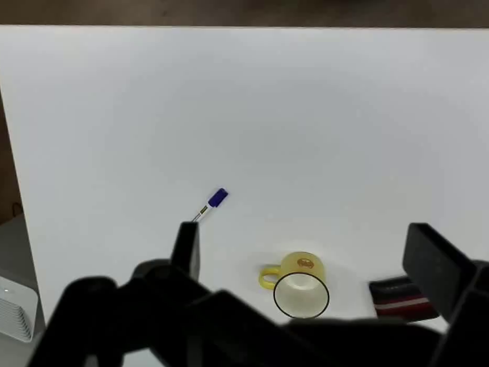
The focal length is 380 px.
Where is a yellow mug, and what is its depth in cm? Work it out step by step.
Position in the image: (301, 297)
Endpoints: (274, 301), (324, 273)
Size in pixels = sqrt((324 - 274)**2 + (301 - 273)**2) = 57 px
True size ~ 10.1 cm
Depth = focal length * true size / size in pixels = 380 * 10.1 / 57 = 67.3 cm
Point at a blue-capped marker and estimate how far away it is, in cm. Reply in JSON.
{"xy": [220, 195], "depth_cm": 71.9}
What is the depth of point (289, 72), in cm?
62.5
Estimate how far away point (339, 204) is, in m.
0.685
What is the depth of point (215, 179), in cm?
71.5
